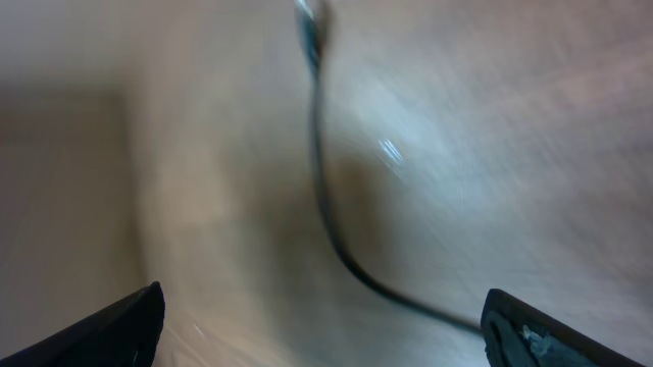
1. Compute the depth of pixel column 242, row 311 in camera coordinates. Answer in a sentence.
The depth is 0.335 m.
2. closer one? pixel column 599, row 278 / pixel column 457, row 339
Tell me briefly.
Pixel column 599, row 278, by the look of it.
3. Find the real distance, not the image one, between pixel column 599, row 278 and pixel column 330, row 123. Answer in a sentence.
It's about 0.145 m.
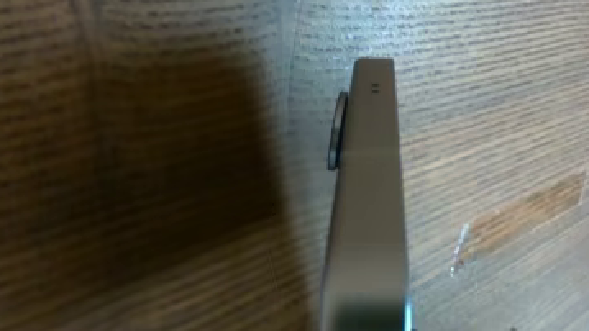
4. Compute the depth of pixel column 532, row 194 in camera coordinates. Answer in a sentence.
The depth is 0.189 m.
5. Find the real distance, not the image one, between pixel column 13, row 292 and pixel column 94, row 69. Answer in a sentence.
It's about 0.039 m.
